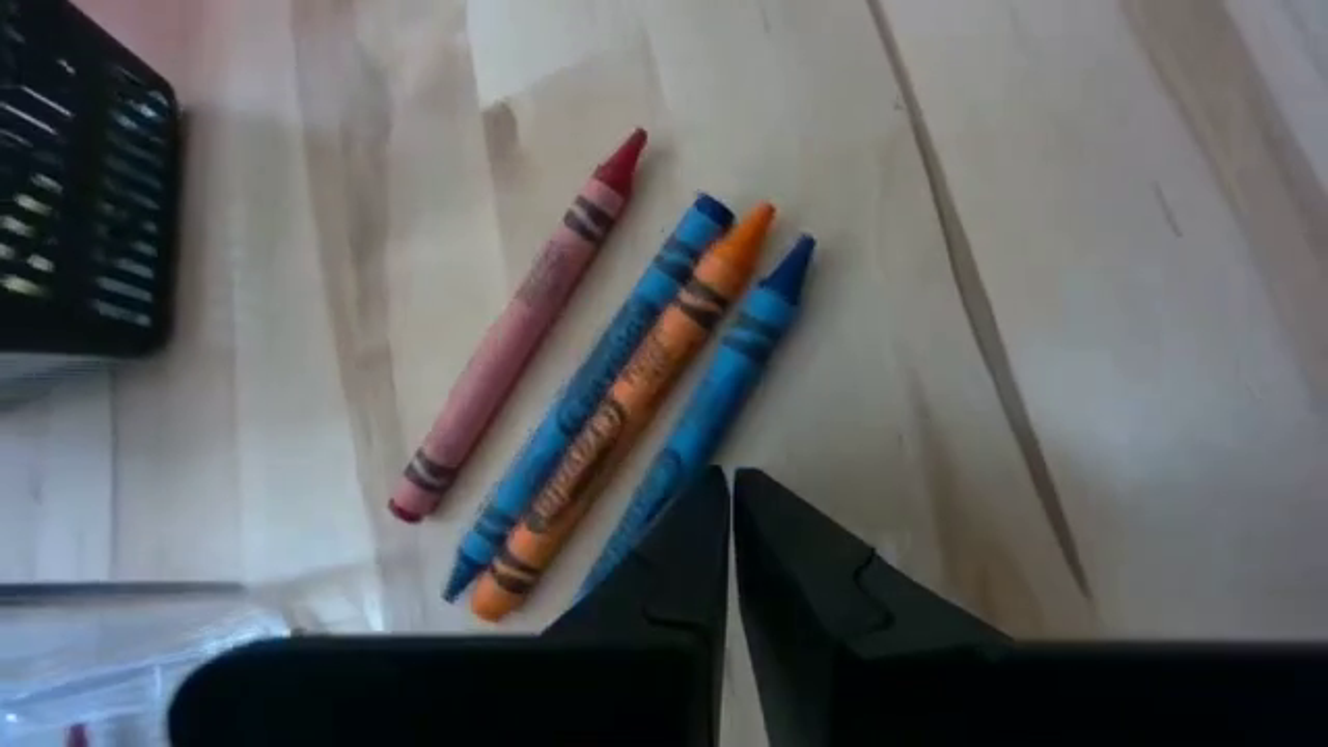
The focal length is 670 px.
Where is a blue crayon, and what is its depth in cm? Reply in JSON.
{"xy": [708, 218], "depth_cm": 11.9}
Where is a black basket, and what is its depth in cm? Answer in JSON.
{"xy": [90, 106], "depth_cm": 17.7}
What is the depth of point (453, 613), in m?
0.136
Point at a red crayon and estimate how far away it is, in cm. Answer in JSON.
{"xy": [513, 335], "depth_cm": 13.5}
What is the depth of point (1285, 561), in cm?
8.5
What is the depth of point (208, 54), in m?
0.207
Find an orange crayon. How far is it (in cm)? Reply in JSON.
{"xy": [689, 320], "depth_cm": 11.7}
